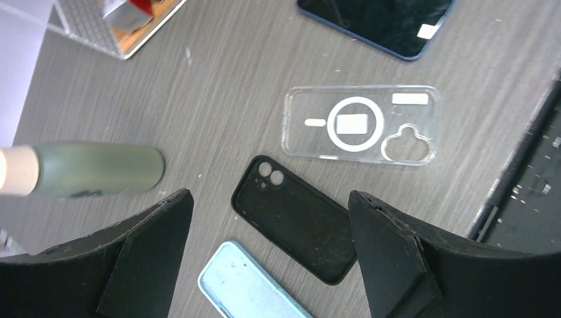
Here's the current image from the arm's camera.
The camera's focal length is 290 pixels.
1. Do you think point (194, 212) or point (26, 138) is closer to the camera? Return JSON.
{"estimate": "point (194, 212)"}
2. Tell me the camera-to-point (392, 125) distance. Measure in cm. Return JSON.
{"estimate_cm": 28.0}
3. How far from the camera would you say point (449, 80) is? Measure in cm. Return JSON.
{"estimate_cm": 26.2}
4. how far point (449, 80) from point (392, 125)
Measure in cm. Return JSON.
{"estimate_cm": 6.3}
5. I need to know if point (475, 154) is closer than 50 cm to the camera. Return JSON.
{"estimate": true}
